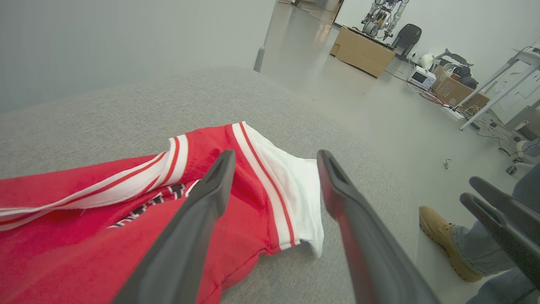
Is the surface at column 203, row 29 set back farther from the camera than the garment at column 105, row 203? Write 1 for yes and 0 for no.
1
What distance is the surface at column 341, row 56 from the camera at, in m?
Approximately 2.34m.
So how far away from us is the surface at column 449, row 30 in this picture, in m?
It's roughly 3.14m from the lens.
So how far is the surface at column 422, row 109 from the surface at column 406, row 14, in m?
Approximately 2.30m.
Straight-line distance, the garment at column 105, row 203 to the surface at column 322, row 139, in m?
Close to 0.30m.
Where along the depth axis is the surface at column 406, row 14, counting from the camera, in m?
Approximately 3.31m.
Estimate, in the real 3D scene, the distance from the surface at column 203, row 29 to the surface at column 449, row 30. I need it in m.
The distance is about 4.20m.
